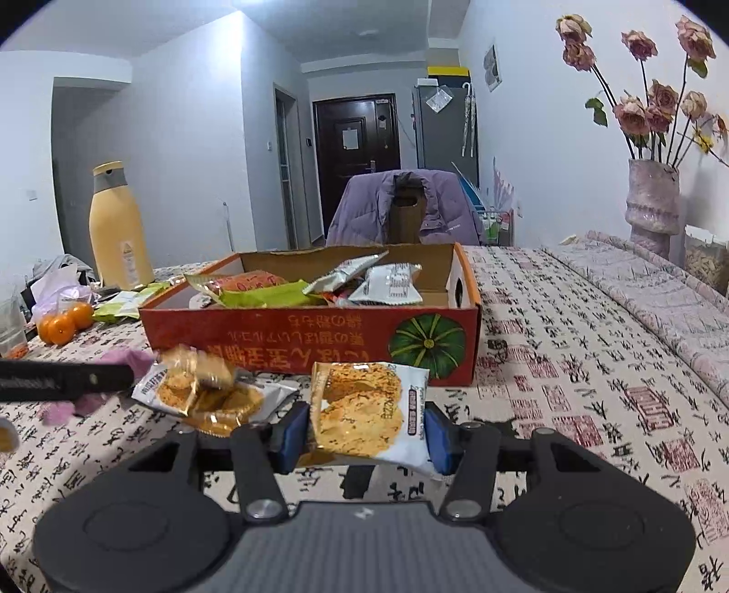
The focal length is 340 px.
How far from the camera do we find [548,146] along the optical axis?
47.34 inches

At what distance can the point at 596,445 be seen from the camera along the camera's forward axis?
0.184 m

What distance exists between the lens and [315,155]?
4.365 meters

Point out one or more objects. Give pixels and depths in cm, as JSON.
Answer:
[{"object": "box", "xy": [310, 337], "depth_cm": 26.8}]

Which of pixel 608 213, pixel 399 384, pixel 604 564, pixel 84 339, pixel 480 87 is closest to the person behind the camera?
pixel 604 564

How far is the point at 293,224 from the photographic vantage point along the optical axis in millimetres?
3788

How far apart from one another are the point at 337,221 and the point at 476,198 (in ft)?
5.002

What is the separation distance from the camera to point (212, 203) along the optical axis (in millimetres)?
2653

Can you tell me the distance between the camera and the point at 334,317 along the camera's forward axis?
0.255 metres

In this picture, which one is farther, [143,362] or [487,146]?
[487,146]

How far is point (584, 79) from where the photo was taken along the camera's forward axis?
2.429 feet

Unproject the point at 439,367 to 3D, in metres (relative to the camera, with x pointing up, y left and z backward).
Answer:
(-0.030, -0.058, -0.260)

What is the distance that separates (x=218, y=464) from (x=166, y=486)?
0.101ft

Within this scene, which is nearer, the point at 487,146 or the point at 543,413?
the point at 543,413

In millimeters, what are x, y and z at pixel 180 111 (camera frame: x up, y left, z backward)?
(1991, 1690, -2269)

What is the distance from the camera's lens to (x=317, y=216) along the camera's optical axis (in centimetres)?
466.6

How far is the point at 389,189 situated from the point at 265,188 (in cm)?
218.4

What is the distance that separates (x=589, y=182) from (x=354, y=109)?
163.33 inches
